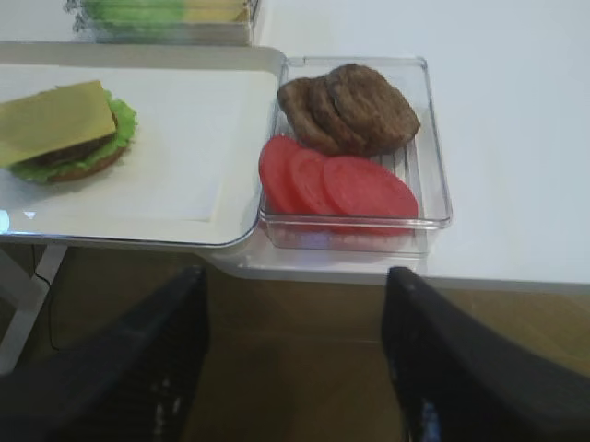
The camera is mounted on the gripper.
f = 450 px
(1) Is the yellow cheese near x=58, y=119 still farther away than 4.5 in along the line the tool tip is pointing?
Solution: Yes.
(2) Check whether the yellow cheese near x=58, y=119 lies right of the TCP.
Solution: No.
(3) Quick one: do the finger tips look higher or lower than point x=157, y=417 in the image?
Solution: Higher.
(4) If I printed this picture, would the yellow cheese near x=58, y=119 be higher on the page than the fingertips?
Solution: Yes.
